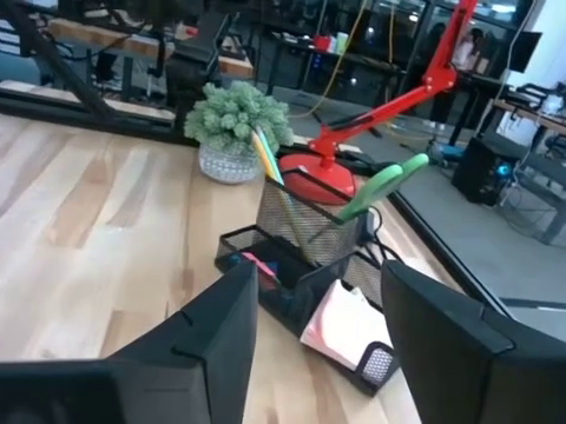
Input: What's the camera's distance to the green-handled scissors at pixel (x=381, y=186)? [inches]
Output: 12.7 in, roughly.
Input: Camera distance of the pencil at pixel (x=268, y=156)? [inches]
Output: The depth is 15.6 in.
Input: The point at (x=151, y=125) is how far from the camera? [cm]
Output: I'd say 66.4 cm.
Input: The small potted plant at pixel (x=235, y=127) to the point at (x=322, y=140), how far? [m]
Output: Looks like 0.185 m.
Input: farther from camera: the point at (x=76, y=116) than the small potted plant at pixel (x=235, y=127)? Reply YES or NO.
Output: YES.
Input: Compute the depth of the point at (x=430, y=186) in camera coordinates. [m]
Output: I'd estimate 3.372 m.
